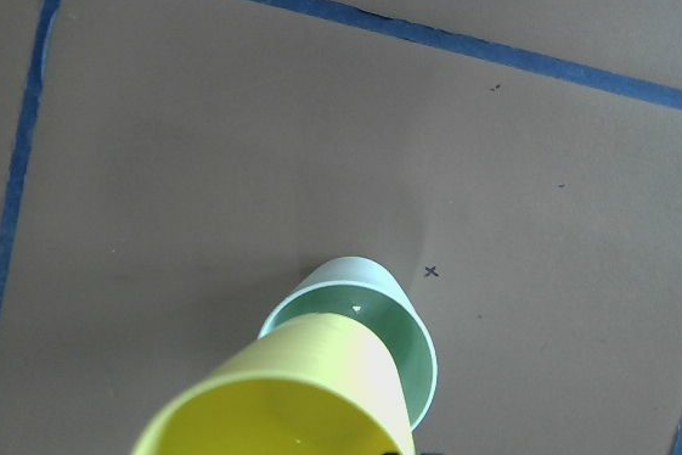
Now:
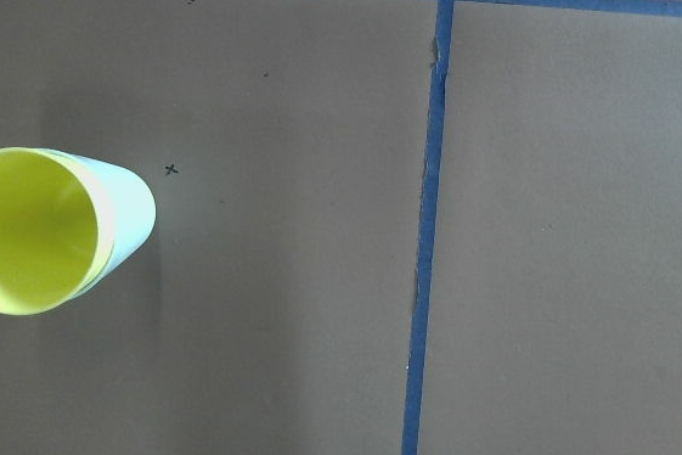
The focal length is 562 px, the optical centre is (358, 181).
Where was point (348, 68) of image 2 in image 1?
[657, 195]
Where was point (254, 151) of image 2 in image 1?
[529, 268]
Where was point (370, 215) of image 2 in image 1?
[642, 361]
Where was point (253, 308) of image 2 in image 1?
[489, 435]
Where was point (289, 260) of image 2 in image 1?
[541, 393]
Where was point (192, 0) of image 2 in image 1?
[497, 87]
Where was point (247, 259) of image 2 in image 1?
[495, 383]
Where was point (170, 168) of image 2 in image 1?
[431, 270]
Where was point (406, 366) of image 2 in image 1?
out of view
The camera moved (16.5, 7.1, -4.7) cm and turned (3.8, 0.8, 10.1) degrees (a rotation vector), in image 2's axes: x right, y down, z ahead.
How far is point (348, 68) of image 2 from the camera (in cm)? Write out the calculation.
Same point in image 1: (657, 195)
Lens distortion: small
Without the rotation = (657, 195) rotated by (-3.8, -0.8, -10.1) degrees = (648, 180)
Parallax in x = 648 - 348 = 300 px
Pixels from centre = 648 - 358 = 290 px
Depth = (focal length · move right - pixels from centre · move ahead) / parallax = (562 · 16.5 - 290 · (-4.7)) / 300 = (9273 - (-1363)) / 300 = 10636 / 300 = 35.5 cm
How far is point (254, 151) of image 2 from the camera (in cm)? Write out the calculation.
Same point in image 1: (529, 268)
Lens distortion: small
Without the rotation = (529, 268) rotated by (-3.8, -0.8, -10.1) degrees = (538, 275)
Parallax in x = 538 - 254 = 284 px
Pixels from centre = 538 - 358 = 180 px
Depth = (focal length · move right - pixels from centre · move ahead) / parallax = (562 · 16.5 - 180 · (-4.7)) / 284 = (9273 - (-846)) / 284 = 10119 / 284 = 35.6 cm
